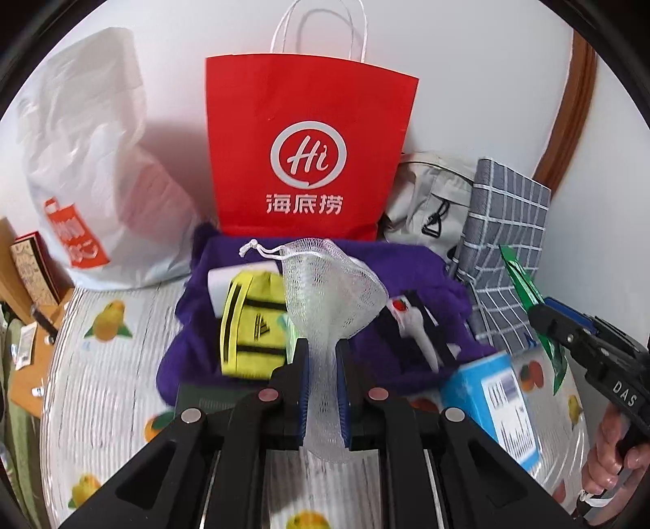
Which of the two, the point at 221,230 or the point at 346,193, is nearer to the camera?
the point at 346,193

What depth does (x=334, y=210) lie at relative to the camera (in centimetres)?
31.7

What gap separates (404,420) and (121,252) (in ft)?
0.969

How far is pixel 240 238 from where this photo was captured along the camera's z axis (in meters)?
0.326

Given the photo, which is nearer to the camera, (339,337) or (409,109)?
(339,337)

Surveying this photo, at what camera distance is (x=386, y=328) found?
0.305 meters

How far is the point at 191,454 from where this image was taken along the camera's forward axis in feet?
0.159

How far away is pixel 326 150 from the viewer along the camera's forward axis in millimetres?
252

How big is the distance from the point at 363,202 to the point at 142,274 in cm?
30.2

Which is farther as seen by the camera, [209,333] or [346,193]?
[346,193]

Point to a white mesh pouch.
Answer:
(325, 309)

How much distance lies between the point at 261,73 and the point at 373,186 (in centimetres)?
19.3

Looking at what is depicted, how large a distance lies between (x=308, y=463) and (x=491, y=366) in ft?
0.723

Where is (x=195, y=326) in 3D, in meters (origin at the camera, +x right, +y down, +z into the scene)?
(-0.127, 0.043, 0.227)

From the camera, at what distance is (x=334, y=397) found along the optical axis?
0.373ft

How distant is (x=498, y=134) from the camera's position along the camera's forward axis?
0.352m

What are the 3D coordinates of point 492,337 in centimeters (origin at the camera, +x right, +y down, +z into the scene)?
(24.0, 7.5, 28.4)

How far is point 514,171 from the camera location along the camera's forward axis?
0.896ft
